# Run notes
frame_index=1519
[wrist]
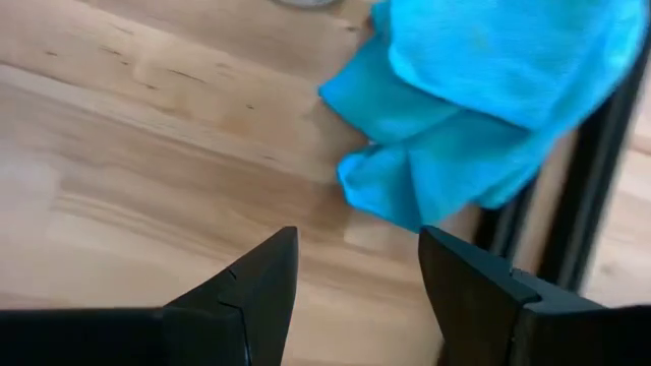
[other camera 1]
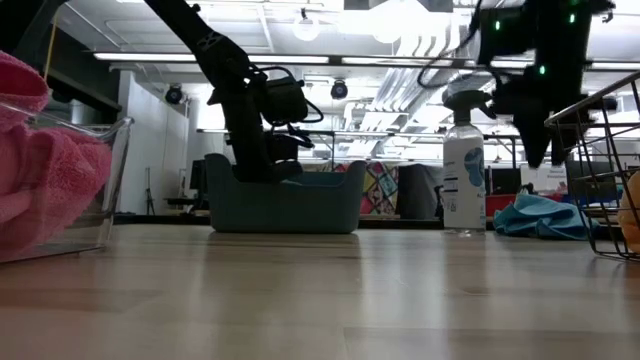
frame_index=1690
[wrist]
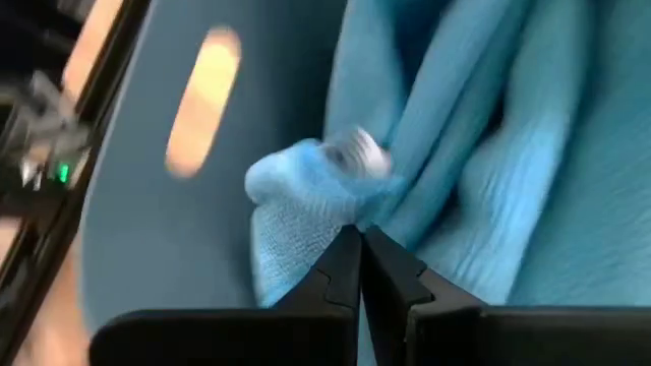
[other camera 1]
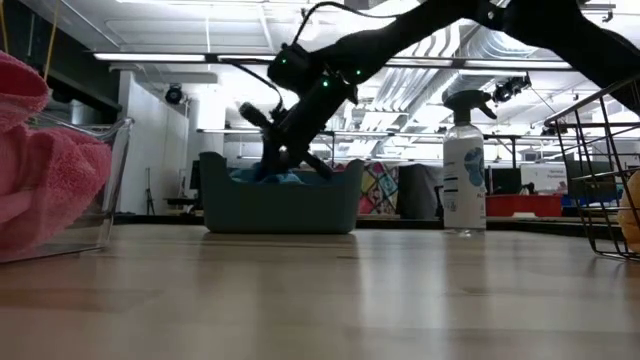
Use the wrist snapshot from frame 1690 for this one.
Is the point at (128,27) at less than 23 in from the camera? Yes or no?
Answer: yes
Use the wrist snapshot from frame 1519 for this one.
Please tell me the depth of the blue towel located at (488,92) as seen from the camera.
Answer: 6.9 in
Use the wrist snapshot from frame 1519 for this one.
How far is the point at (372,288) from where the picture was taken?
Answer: 8.8 in
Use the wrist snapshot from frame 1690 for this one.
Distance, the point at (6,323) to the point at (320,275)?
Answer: 18.6 in
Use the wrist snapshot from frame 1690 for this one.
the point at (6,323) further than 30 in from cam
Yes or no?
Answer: no
